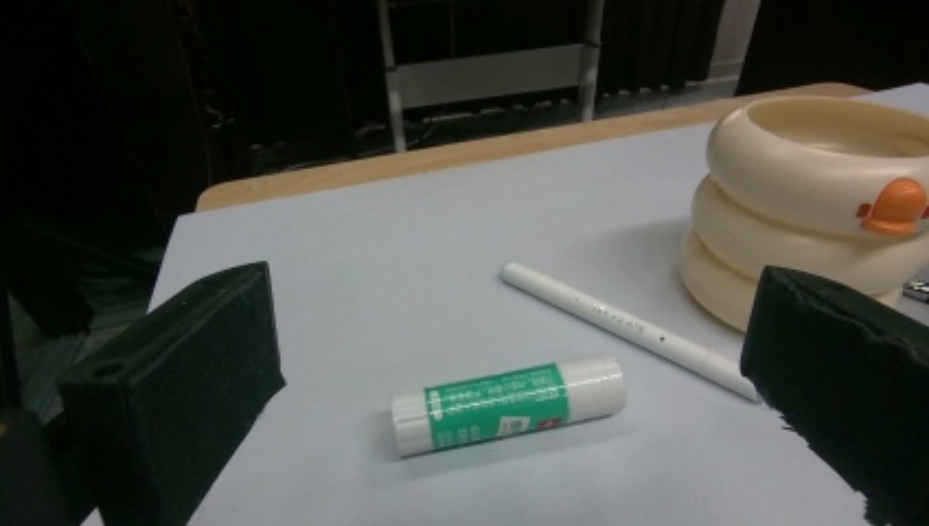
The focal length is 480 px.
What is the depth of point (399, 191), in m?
0.389
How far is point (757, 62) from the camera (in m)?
1.341
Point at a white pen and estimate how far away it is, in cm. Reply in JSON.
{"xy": [629, 327], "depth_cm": 23.9}
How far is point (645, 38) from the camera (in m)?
2.343
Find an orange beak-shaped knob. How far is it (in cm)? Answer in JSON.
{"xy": [899, 209], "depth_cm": 17.7}
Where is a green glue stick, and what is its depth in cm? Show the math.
Location: (537, 399)
Endpoints: (396, 426), (623, 381)
Apparent span = √((623 - 396)² + (426 - 381)²) = 231 px
Actual span ≈ 9.5 cm
Depth = focal length × actual span / apparent span = 480 × 9.5 / 231 = 19.7 cm
